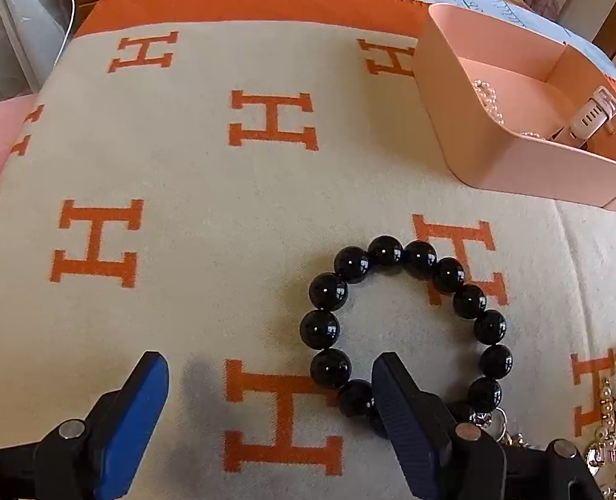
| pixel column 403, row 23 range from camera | 24.9 cm |
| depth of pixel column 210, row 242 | 15.3 cm |
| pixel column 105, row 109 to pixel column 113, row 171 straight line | 5.3 cm |
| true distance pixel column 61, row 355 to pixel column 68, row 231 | 6.1 cm |
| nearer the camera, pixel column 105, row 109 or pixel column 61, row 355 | Pixel column 61, row 355 |
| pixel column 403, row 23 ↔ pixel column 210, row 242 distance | 24.3 cm |
